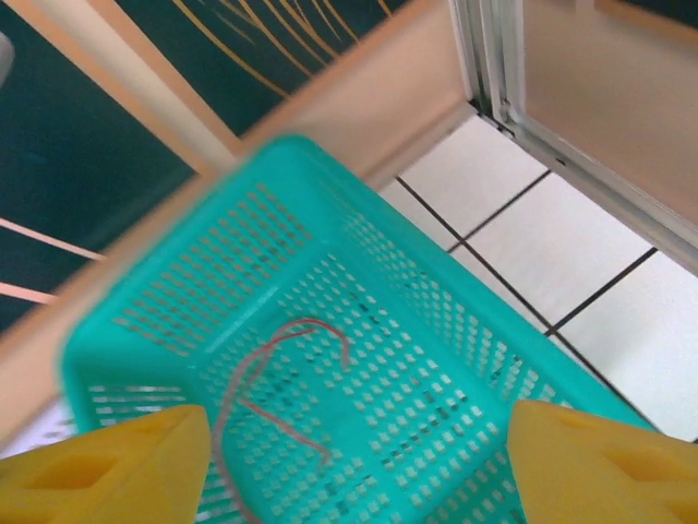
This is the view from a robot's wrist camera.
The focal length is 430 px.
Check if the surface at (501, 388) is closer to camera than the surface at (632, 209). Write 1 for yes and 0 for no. 1
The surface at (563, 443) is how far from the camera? 71 mm
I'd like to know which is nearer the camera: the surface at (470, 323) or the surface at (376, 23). the surface at (470, 323)
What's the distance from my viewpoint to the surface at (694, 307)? 284 mm
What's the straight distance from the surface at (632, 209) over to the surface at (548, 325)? 118 mm
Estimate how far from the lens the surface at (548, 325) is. 313 mm
